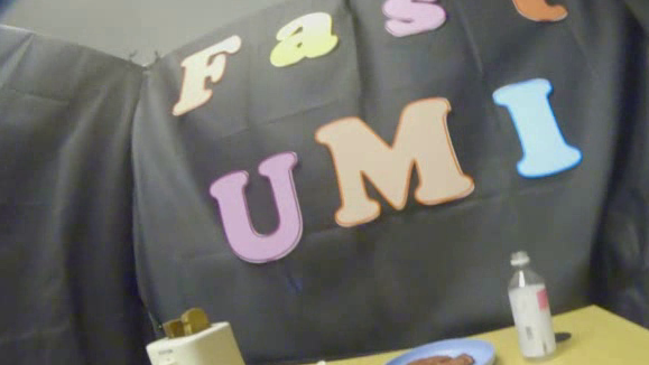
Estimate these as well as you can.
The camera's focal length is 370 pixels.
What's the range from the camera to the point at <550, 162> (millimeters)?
Approx. 759 mm.
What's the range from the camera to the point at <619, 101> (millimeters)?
Approx. 683 mm.
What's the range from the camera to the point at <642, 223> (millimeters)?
Approx. 603 mm.
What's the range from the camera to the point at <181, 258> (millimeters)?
Approx. 1109 mm.
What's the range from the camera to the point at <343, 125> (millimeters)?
Approx. 1019 mm.
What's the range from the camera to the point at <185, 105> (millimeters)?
Approx. 1280 mm.
